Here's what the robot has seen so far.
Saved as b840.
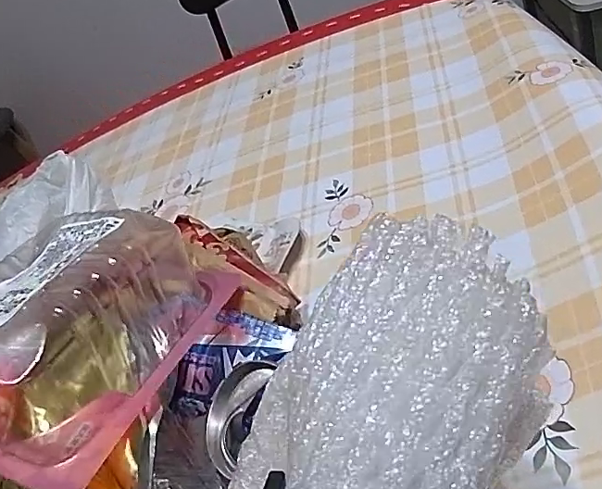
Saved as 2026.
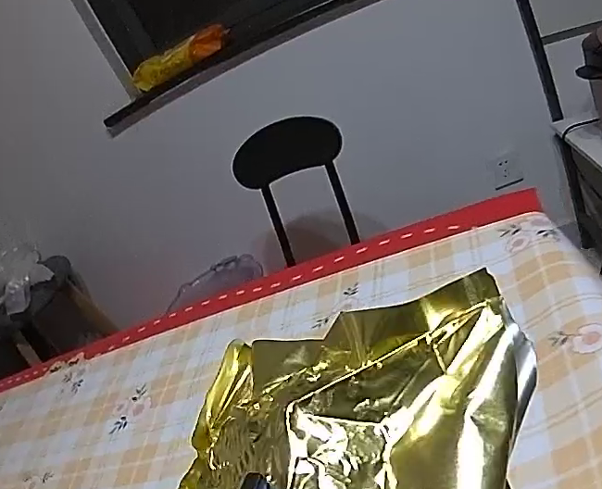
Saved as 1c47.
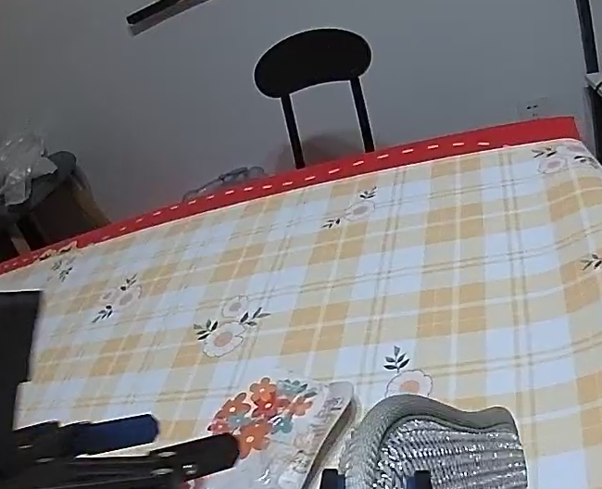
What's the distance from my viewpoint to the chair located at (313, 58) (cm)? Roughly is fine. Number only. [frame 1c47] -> 109
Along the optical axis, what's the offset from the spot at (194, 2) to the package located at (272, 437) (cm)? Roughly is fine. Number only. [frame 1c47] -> -95
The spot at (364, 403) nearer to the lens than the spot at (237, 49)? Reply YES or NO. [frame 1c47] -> YES
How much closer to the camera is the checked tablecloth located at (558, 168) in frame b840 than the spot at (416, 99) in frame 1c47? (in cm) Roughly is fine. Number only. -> 112
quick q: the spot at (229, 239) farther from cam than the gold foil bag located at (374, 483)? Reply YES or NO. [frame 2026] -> YES
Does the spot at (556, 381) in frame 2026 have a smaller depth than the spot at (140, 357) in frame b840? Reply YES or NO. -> NO
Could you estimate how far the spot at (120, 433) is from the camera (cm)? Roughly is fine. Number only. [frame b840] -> 19
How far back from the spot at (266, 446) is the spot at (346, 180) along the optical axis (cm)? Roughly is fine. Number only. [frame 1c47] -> 25
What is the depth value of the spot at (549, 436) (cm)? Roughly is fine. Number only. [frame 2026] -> 33
